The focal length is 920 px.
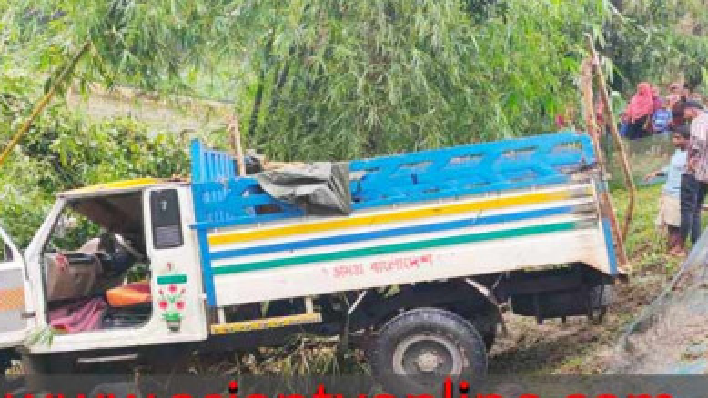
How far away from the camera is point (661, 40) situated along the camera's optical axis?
428 inches

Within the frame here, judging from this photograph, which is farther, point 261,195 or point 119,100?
point 119,100

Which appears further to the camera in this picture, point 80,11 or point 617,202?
point 617,202

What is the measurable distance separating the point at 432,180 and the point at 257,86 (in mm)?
2618

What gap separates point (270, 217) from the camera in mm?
6034

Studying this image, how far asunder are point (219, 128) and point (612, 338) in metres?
3.86

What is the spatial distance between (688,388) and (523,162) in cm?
181

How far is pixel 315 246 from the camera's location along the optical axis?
6037 millimetres

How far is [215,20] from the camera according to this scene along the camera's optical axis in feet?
25.2

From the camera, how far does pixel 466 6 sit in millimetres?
7983

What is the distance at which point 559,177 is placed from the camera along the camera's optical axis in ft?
19.8

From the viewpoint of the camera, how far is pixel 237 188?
607 centimetres

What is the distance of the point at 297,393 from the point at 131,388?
1.09 m

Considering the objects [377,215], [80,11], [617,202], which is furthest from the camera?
[617,202]

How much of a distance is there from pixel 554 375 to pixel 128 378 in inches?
115

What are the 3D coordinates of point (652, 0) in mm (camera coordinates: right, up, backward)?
(3947, 2621, -11907)

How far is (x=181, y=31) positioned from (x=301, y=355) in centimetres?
292

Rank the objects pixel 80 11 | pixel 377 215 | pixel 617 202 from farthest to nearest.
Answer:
pixel 617 202 → pixel 80 11 → pixel 377 215

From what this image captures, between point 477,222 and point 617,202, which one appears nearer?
point 477,222

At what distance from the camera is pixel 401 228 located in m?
6.02

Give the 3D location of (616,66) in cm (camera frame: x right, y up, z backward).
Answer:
(322, 163, -1112)

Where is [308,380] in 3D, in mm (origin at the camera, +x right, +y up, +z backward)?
(-301, -1222, -6320)

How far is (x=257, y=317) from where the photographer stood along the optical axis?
6.36m
